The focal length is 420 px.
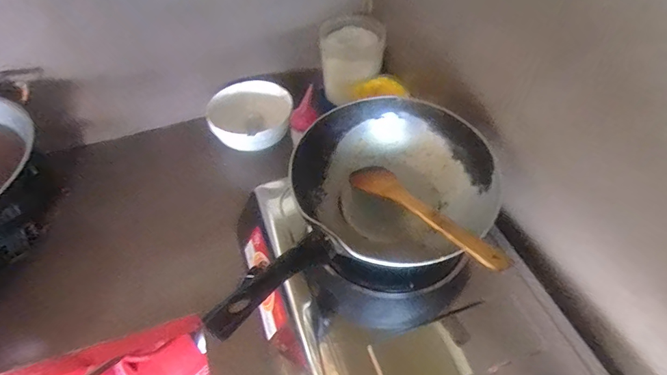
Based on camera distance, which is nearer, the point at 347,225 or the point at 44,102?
the point at 347,225

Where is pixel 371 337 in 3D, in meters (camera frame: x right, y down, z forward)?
(0.058, 0.228, 0.641)

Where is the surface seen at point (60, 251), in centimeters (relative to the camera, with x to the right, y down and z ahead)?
(-54.4, 12.8, 83.0)

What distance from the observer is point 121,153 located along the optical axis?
100.6cm

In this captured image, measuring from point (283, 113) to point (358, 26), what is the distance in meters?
0.266

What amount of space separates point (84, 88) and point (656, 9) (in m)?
1.004

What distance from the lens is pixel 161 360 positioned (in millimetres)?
1031

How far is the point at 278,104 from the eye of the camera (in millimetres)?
962

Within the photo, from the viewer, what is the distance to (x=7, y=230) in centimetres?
74.9

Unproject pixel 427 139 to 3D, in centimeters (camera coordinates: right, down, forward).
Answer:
(14.9, -7.5, 67.6)

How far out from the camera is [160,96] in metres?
1.032

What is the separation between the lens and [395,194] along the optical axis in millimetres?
615

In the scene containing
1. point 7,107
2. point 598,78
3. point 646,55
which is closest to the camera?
point 646,55

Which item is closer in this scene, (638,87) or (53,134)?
(638,87)

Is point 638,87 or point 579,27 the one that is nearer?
point 638,87

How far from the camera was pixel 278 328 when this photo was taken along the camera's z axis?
0.603m

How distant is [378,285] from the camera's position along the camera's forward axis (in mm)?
575

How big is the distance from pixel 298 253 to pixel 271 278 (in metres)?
0.042

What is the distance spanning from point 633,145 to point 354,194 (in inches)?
14.12

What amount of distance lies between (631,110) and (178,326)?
0.704 metres

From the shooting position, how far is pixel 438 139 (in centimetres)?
67.1

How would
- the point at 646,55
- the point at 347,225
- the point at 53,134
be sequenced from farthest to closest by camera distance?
the point at 53,134 > the point at 347,225 > the point at 646,55

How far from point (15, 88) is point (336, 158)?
0.672 meters
